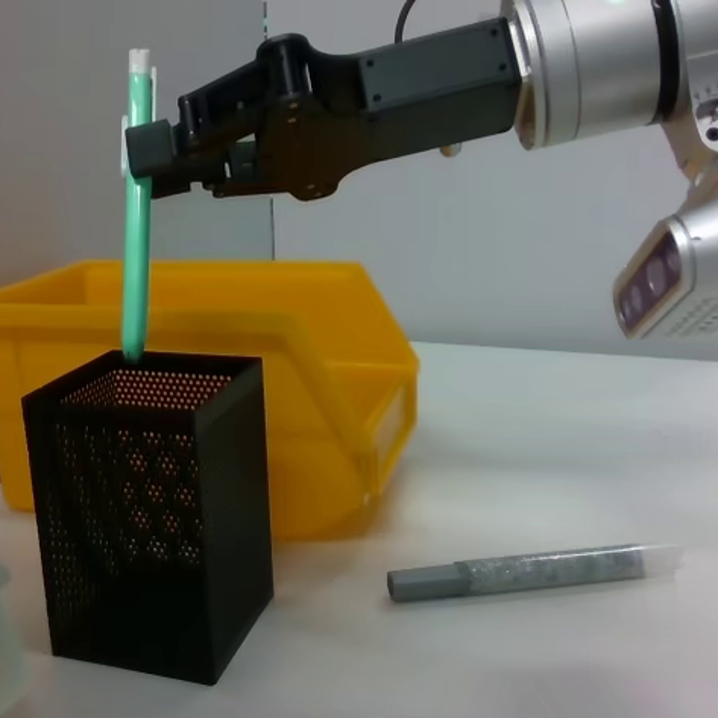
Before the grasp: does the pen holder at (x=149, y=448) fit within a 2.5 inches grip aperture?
no
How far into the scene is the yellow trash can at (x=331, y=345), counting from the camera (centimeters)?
55.0 centimeters, roughly.
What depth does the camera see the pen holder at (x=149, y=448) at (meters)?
It's about 0.333 meters away.
